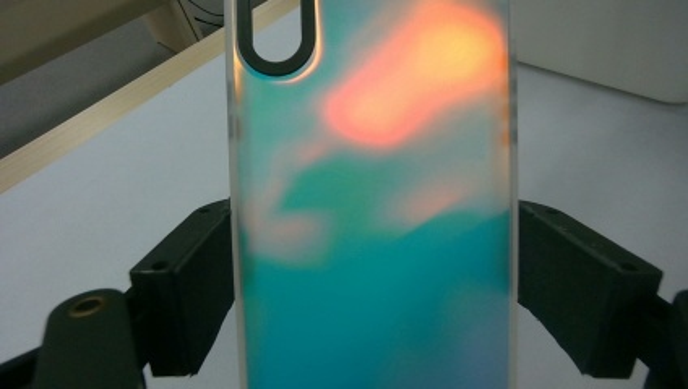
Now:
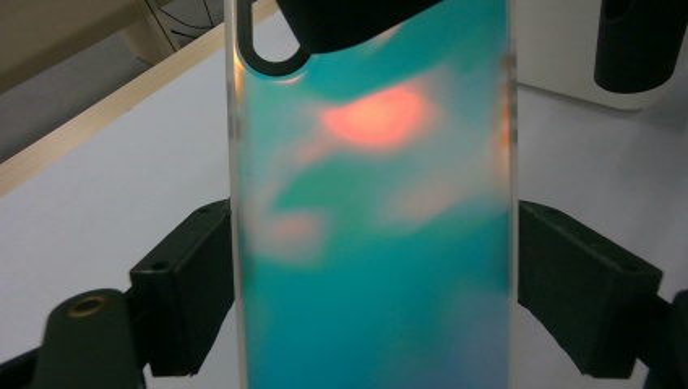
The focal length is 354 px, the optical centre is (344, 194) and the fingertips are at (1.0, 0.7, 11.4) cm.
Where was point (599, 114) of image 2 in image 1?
[644, 107]
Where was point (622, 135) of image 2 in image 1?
[663, 130]
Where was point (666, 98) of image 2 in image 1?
out of view
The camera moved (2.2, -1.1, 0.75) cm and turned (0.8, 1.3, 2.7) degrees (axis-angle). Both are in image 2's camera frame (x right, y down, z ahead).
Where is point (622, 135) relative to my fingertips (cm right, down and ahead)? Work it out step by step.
In image 1: (663, 130)
Lens distortion: small
Without the rotation = (663, 130) rotated by (-0.8, -1.3, -2.7) degrees = (645, 122)
Disparity in x = 645 - 622 = 23 px
Pixels from centre = 645 - 344 = 301 px
Depth = (focal length * move right - pixels from centre * move ahead) / disparity = (354 * 2.2 - 301 * 0.75) / 23 = (778.8 - 225.75) / 23 = 553.05 / 23 = 24.0 cm
Right of the camera: about 19.1 cm
Down from the camera: about -4.1 cm
Offset = (right, down, depth) - fingertips = (19.1, -4.1, 24.0) - (1.0, 0.7, 11.4) = (18.1, -4.8, 12.6) cm
Between the fingers? no
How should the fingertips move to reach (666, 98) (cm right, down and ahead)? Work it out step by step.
In image 1: out of view, so can't triangulate
Depth: about 24.4 cm
Right of the camera: about 22.5 cm
Down from the camera: about -6.8 cm
Offset = (right, down, depth) - fingertips = (22.5, -6.8, 24.4) - (1.0, 0.7, 11.4) = (21.5, -7.5, 13.0) cm
Between the fingers? no
